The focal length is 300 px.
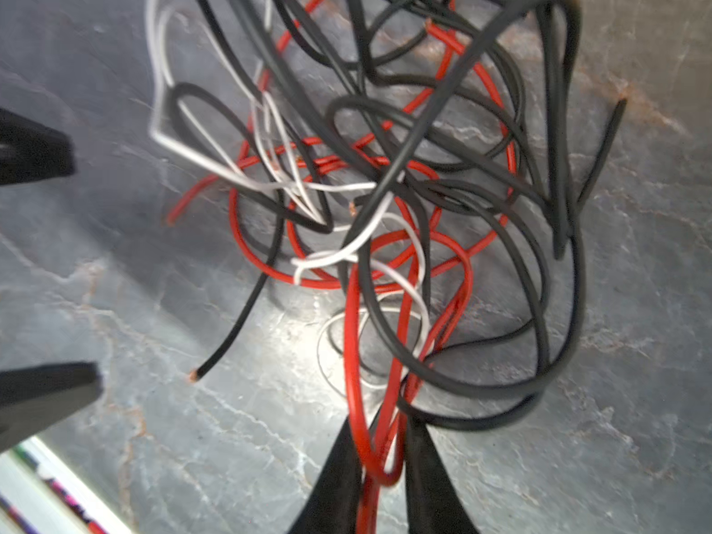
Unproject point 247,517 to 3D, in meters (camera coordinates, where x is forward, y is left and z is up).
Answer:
(0.158, 0.052, -0.114)

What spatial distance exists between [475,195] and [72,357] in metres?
0.213

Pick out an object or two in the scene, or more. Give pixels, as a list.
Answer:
- red cable [353, 362]

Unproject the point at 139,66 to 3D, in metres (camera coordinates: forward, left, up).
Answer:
(0.153, 0.103, 0.091)

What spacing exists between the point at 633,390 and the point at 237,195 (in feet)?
0.631

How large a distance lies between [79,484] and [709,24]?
354mm

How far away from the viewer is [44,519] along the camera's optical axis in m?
0.186

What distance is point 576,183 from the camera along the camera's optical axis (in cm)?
11.8

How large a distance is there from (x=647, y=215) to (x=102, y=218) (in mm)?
250

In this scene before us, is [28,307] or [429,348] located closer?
[429,348]

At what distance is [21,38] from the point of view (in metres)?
0.164

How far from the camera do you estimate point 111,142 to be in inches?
6.24

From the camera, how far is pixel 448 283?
131 mm

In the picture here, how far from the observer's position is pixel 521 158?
12.1 centimetres

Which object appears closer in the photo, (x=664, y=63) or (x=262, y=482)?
(x=664, y=63)

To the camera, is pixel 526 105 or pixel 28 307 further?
pixel 28 307

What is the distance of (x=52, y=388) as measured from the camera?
78 millimetres

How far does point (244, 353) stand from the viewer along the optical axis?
6.00 inches
